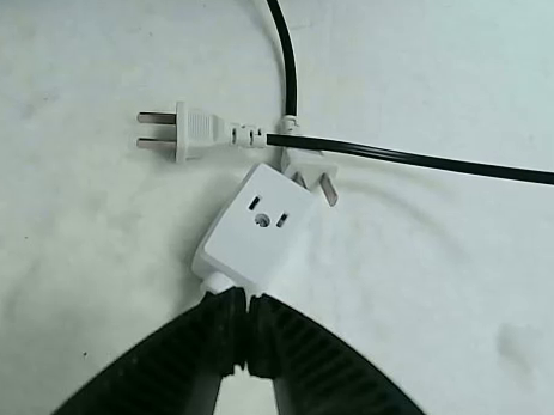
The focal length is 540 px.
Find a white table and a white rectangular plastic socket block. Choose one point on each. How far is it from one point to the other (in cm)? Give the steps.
White table: at (29, 251), depth ≈ 20.9 cm
White rectangular plastic socket block: at (256, 227), depth ≈ 22.0 cm
Offset across the image ≈ 8.8 cm
Depth offset = 22.0 - 20.9 = 1.1 cm
Total distance = √(offset across the image² + depth offset²) = √(8.8² + 1.1²) = 8.9 cm
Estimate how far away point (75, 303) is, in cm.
20.4
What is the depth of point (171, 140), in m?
0.246
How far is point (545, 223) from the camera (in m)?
0.286
